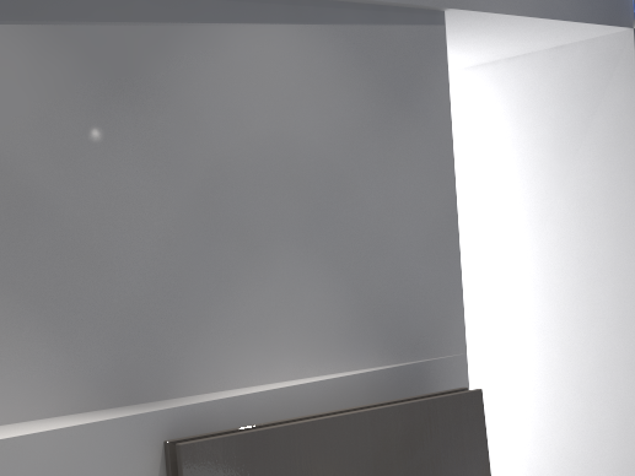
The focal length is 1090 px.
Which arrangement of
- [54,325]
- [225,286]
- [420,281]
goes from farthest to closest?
[420,281], [225,286], [54,325]

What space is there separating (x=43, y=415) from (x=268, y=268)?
0.76 meters

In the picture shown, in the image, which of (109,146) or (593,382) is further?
(593,382)

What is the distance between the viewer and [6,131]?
2606 mm

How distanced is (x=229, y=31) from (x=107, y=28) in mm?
373

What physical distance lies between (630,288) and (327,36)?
168cm

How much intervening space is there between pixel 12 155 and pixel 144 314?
1.75 ft

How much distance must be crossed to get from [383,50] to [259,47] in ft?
1.51

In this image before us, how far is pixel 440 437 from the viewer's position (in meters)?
3.12

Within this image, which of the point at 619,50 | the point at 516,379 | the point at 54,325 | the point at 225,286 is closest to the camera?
the point at 54,325

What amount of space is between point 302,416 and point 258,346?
0.78 ft

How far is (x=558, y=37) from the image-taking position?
4.17 metres

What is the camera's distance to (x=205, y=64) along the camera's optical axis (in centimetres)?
296

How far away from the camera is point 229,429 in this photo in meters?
2.78

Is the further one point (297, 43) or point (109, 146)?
point (297, 43)

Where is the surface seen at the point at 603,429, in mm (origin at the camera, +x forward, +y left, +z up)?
(4292, -1111, -748)

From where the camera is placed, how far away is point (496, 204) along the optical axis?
4.68 metres

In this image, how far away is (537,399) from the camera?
4554 mm

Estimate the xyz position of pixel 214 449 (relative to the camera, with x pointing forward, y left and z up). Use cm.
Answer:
(267, 25, -52)

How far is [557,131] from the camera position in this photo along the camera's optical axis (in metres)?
4.40

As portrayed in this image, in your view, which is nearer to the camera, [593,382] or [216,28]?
[216,28]

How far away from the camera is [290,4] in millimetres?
3138

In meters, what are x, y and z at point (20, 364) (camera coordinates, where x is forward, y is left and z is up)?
(2.60, 0.72, -0.31)
